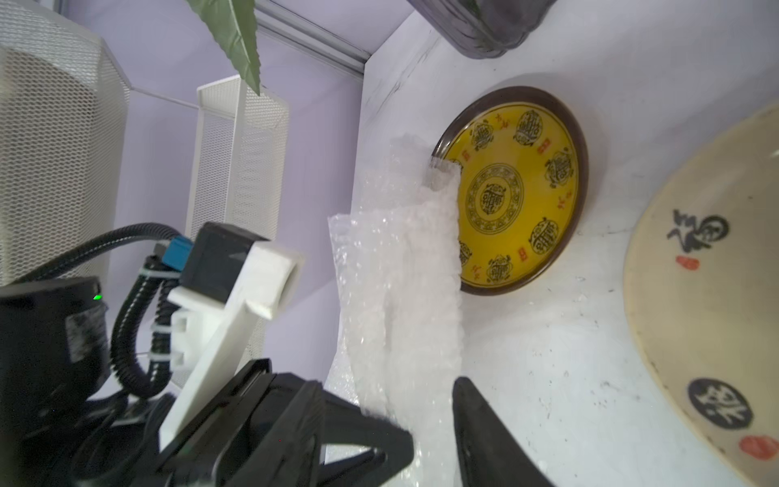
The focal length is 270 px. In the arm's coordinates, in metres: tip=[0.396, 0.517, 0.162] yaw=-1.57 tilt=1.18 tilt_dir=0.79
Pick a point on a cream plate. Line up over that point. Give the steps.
Cream plate: pixel (702, 264)
Where the gripper would land: (590, 363)
Error right in the image ≈ 0.055 m
Error up in the image ≈ 0.048 m
Image right, in the arm's axes = (cos(yaw), sin(yaw)) = (cos(-1.57), sin(-1.57)) = (0.001, -1.000)
Image up, in the arm's axes = (-sin(yaw), cos(yaw)) = (1.000, 0.001)
Move = error right * image right + error up * image up = 0.055 * (0.001, -1.000) + 0.048 * (1.000, 0.001) = (0.048, -0.055) m
Goal = tip + move = (0.396, 0.517) + (0.048, -0.055) = (0.444, 0.462) m
Length of the move = sqrt(0.048^2 + (-0.055)^2) = 0.073 m
Lined up before moving (within 0.02 m)? 0.073 >= 0.02, so no
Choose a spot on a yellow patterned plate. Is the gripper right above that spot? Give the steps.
Yellow patterned plate: pixel (512, 141)
Where the gripper would land: (590, 363)
Error right in the image ≈ -0.035 m
Error up in the image ≈ 0.160 m
Image right, in the arm's axes = (cos(yaw), sin(yaw)) = (cos(-1.57), sin(-1.57)) = (0.001, -1.000)
Image up, in the arm's axes = (-sin(yaw), cos(yaw)) = (1.000, 0.001)
Move = error right * image right + error up * image up = -0.035 * (0.001, -1.000) + 0.160 * (1.000, 0.001) = (0.160, 0.035) m
Goal = tip + move = (0.396, 0.517) + (0.160, 0.035) = (0.556, 0.552) m
Length of the move = sqrt(0.160^2 + 0.035^2) = 0.164 m
Lined up (within 0.02 m)? 0.164 >= 0.02, so no
